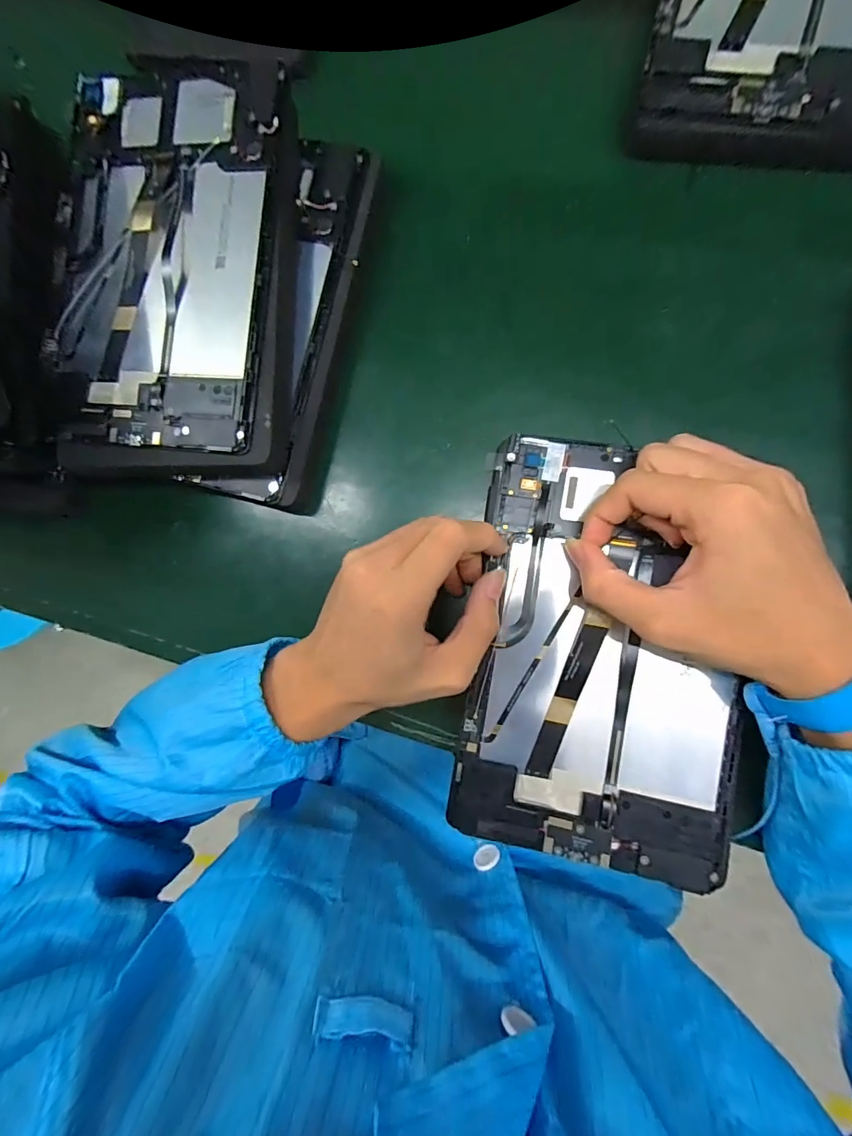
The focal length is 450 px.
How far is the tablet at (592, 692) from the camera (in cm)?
26.2
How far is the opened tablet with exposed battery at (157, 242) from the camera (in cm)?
28.6
